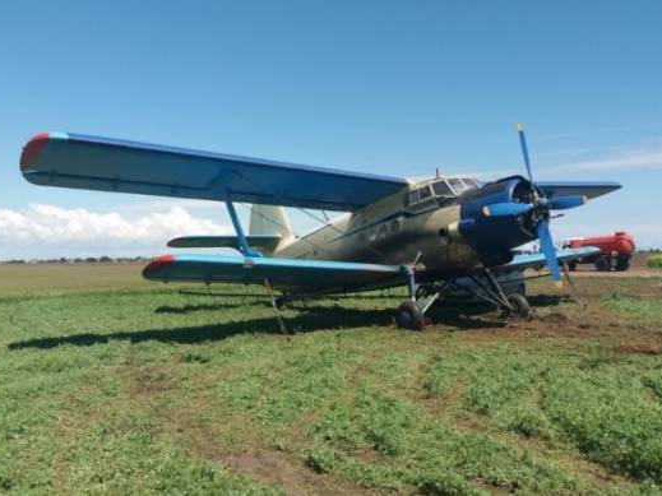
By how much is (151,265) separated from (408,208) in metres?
5.87

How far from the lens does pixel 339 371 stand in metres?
7.65

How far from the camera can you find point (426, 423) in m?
5.23

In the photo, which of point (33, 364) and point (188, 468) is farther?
point (33, 364)

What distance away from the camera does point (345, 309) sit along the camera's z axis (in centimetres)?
1672

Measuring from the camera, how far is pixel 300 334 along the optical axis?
459 inches

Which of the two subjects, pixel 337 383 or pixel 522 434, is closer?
pixel 522 434

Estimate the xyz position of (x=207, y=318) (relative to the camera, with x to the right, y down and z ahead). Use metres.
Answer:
(-3.23, 1.84, 14.95)

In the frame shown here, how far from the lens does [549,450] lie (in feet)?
14.8

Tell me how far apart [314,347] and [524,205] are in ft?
16.5

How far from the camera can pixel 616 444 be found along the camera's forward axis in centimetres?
436

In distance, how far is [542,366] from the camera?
717 centimetres

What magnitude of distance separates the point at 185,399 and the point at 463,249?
707 cm

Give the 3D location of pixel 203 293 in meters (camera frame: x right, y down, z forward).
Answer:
(-4.89, 1.77, 21.97)

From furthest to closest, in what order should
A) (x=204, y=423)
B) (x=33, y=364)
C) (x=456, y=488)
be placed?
(x=33, y=364) > (x=204, y=423) > (x=456, y=488)

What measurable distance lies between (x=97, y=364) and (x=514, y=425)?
22.1ft

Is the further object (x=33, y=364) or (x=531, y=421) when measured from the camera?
(x=33, y=364)

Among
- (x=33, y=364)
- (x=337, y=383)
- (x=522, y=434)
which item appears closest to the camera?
(x=522, y=434)

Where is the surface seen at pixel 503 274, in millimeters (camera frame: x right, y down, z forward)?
(4758, 740, 15313)

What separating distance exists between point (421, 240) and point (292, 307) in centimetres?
590

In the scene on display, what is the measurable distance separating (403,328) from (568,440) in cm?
729

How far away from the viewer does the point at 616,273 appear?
32.0 meters

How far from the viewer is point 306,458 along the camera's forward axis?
4705mm
